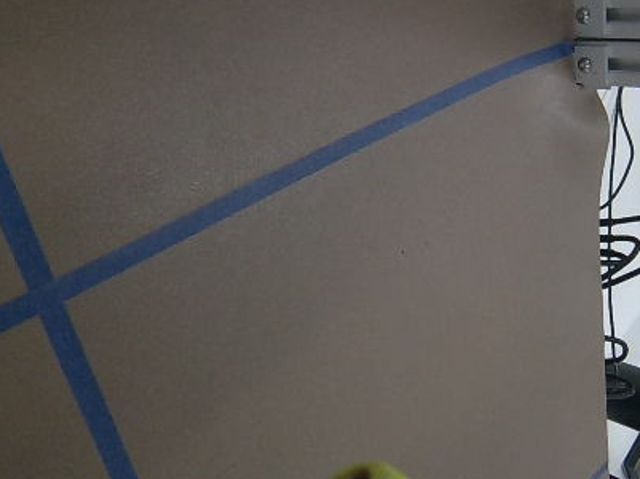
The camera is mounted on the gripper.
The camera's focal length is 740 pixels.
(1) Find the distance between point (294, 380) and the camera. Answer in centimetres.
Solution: 38.6 cm
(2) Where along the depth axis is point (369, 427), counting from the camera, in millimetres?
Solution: 433 mm
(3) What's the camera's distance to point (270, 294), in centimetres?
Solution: 36.4 cm
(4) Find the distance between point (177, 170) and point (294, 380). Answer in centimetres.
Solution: 13.1 cm
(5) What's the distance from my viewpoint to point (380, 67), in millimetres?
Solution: 381 mm
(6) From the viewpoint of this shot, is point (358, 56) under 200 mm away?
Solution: nope
